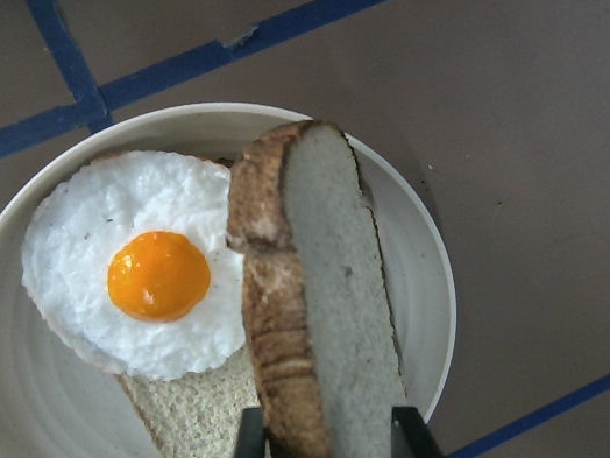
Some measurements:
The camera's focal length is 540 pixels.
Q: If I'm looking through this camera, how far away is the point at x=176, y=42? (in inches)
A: Close to 8.1 inches.
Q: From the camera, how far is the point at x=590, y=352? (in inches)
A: 11.7 inches from the camera.
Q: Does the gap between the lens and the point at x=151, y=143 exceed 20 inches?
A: No.
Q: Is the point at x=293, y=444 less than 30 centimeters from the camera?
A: Yes.
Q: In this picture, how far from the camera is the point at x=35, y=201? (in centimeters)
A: Somewhere near 18.8 centimeters.
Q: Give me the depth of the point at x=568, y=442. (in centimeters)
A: I'd say 31.0 centimeters.
